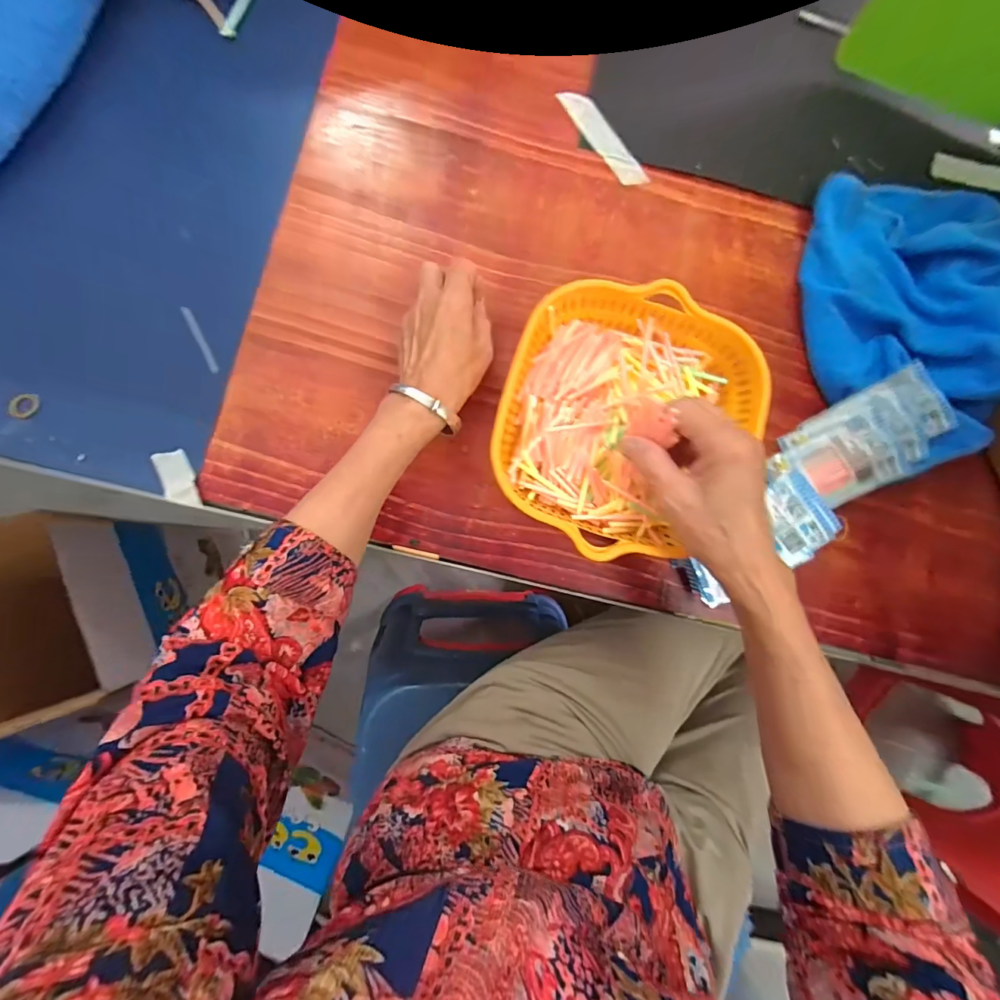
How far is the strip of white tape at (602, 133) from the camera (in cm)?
44.4
